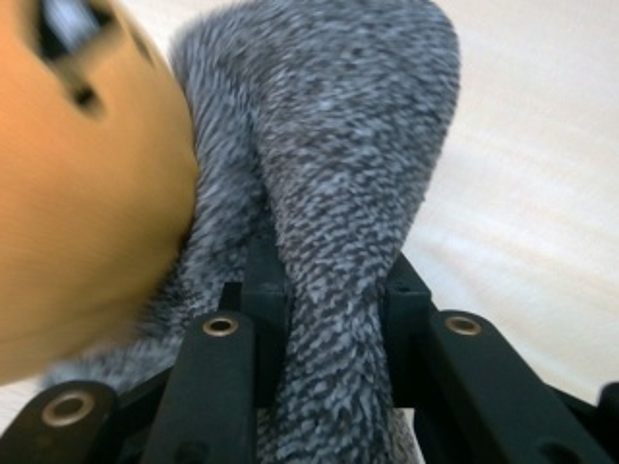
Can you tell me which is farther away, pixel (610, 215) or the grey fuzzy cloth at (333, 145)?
Probably pixel (610, 215).
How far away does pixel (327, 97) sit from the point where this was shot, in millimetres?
It's 89 mm away.
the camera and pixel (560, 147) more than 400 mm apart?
No.
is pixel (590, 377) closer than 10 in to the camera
Yes.
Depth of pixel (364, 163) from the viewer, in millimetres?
84 mm from the camera.
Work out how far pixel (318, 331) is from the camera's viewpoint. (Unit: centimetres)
I'd say 7.4 cm.
